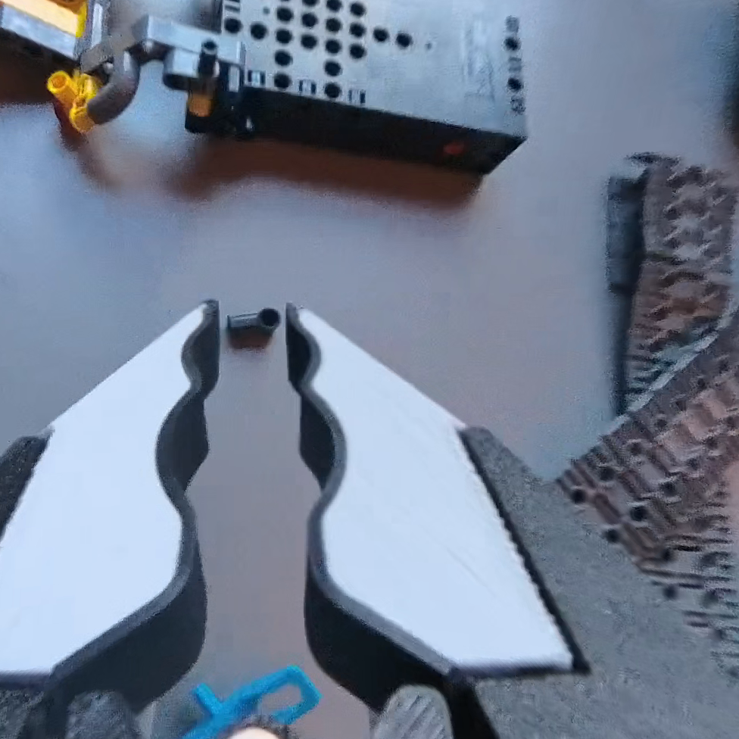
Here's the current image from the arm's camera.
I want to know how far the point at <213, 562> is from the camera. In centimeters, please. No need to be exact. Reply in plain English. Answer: 17 cm from the camera.
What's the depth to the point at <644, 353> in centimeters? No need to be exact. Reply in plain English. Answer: It's 24 cm away.
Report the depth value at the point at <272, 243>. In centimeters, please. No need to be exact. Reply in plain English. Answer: It's about 20 cm away.
